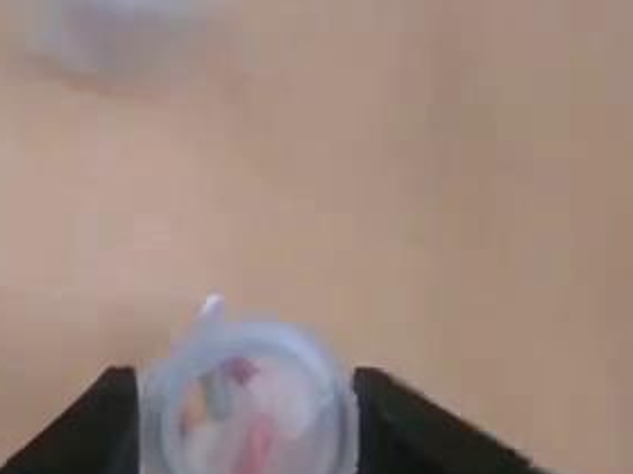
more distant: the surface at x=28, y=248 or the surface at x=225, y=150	surface at x=225, y=150
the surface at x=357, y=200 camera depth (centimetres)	20.8
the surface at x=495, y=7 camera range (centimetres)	23.8
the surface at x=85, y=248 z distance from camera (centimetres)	17.4
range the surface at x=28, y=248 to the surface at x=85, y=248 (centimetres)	1.4
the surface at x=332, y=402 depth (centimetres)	10.4
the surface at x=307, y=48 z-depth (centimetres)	20.9
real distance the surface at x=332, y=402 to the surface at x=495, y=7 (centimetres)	16.9
